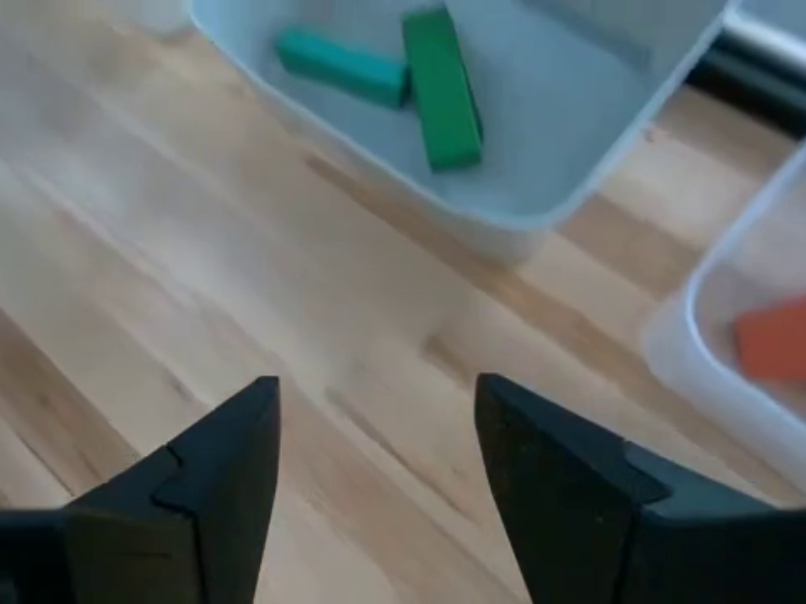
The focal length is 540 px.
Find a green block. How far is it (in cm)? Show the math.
Location: (358, 72)
Edges: (276, 44), (408, 89)
Apparent size = √((408 − 276)² + (89 − 44)²) = 139 px
Real size ≈ 7.7 cm
Depth = focal length × real size / apparent size = 540 × 7.7 / 139 = 29.9 cm
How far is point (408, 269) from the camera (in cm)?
27.9
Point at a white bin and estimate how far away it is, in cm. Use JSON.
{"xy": [578, 61], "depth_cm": 27.6}
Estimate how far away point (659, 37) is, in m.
0.249
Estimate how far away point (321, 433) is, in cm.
27.1
